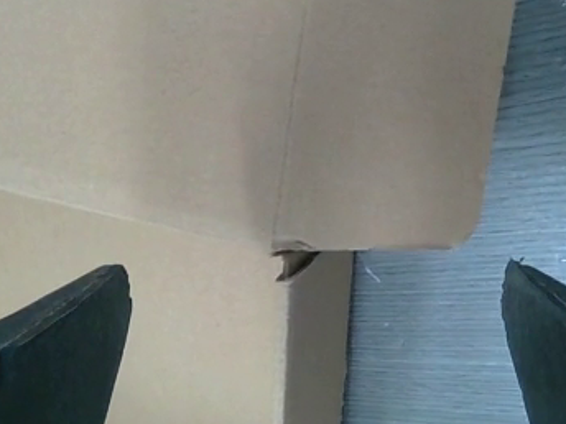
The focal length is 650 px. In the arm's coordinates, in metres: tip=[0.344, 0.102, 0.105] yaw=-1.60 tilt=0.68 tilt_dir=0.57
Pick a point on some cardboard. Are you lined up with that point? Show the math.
Cardboard: at (216, 15)
Where the gripper would land, going straight down: (359, 227)
Error right in the image ≈ -0.053 m
Error up in the image ≈ 0.054 m
Image right, in the arm's axes = (cos(yaw), sin(yaw)) = (cos(-1.60), sin(-1.60)) = (-0.029, -1.000)
Image up, in the arm's axes = (-sin(yaw), cos(yaw)) = (1.000, -0.029)
Move = error right * image right + error up * image up = -0.053 * (-0.029, -1.000) + 0.054 * (1.000, -0.029) = (0.056, 0.051) m
Target = tip + move = (0.344, 0.102) + (0.056, 0.051) = (0.400, 0.153) m
Distance to move = sqrt(0.056^2 + 0.051^2) = 0.076 m
Lined up (within 0.02 m)? 0.076 >= 0.02, so no
